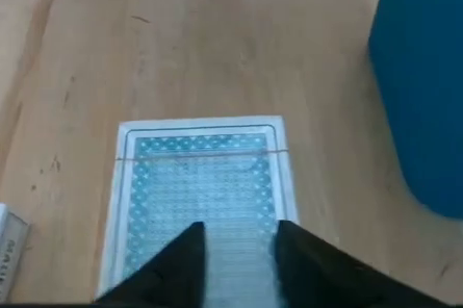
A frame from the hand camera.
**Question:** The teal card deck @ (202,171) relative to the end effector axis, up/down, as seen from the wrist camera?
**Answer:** up: 0.010 m

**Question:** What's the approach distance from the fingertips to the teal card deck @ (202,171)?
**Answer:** roughly 0.032 m

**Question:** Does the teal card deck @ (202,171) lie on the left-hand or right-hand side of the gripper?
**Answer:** left

